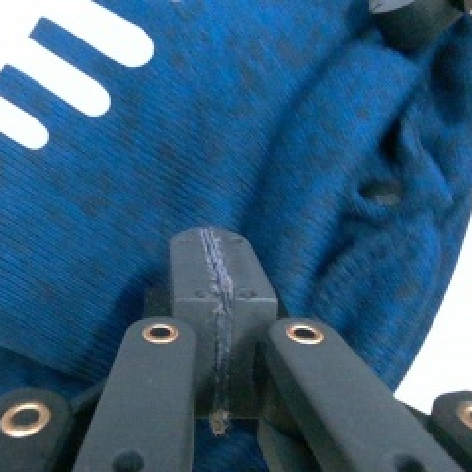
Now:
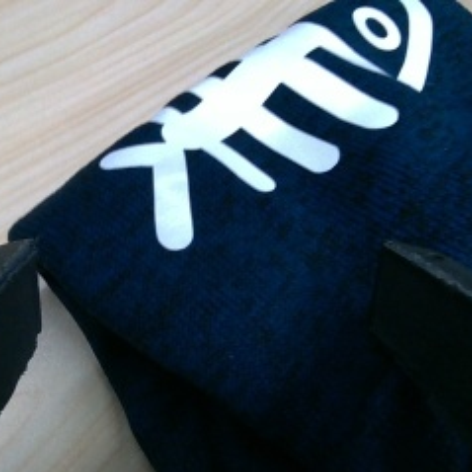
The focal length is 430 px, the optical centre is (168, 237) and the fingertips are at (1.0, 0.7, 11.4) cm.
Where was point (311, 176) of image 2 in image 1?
[82, 122]
